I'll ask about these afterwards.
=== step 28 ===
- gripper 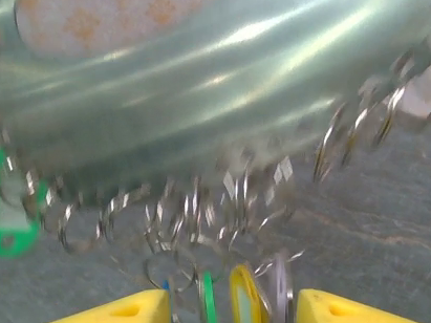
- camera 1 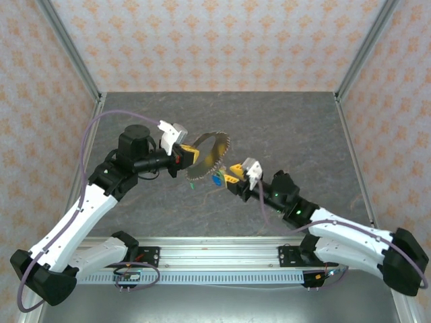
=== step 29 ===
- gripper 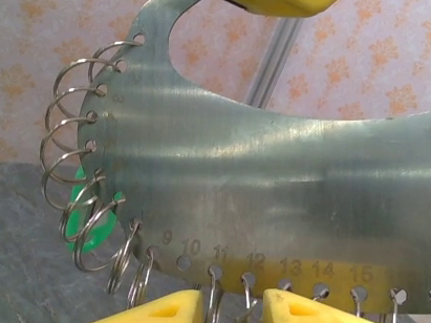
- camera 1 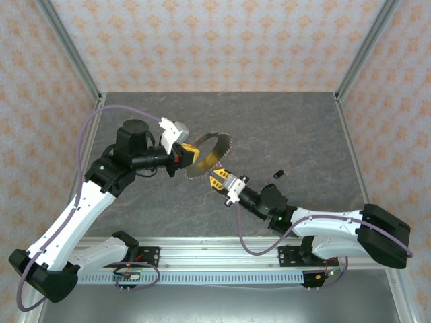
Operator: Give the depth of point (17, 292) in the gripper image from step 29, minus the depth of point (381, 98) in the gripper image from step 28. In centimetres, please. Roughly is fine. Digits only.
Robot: 29
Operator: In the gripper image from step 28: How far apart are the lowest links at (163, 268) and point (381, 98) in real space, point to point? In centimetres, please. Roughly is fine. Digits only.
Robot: 35
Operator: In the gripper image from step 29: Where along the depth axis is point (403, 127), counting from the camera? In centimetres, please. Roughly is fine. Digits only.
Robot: 10
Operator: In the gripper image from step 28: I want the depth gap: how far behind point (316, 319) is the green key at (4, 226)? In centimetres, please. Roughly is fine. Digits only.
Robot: 9
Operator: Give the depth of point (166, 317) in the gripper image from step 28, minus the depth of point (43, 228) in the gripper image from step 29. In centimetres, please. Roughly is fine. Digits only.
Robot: -41
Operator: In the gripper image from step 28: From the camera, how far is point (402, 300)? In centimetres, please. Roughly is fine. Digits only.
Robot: 36
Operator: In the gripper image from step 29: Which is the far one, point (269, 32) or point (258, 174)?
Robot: point (269, 32)
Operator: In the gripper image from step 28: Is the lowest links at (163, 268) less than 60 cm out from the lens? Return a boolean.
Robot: True
